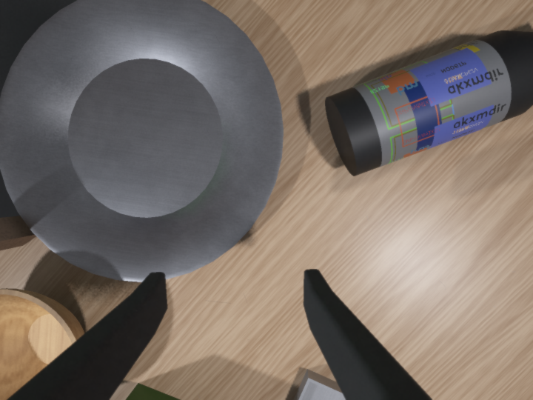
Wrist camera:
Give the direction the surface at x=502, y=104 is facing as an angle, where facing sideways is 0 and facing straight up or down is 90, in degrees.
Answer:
51
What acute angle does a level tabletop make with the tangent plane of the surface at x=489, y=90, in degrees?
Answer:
16
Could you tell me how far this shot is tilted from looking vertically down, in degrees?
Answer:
4
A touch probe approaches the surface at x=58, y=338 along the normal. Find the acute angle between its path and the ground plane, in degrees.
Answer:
90
